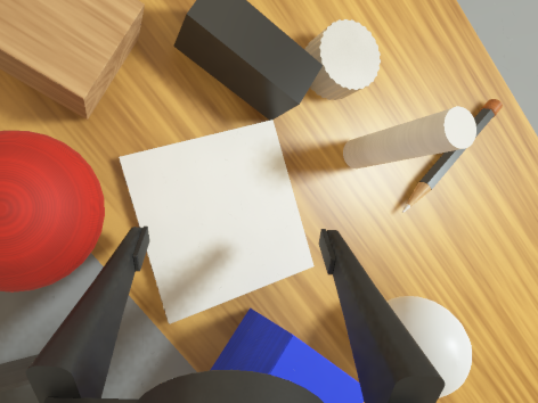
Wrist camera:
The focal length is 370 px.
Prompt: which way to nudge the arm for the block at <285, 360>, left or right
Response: right

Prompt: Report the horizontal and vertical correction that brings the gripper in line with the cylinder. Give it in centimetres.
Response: right: 9.1; up: 3.8

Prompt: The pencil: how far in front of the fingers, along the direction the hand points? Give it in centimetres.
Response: 9.4

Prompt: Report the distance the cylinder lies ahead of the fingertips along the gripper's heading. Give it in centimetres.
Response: 3.3

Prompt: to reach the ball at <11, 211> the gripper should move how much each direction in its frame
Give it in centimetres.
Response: left: 7.5; up: 4.3; back: 4.6

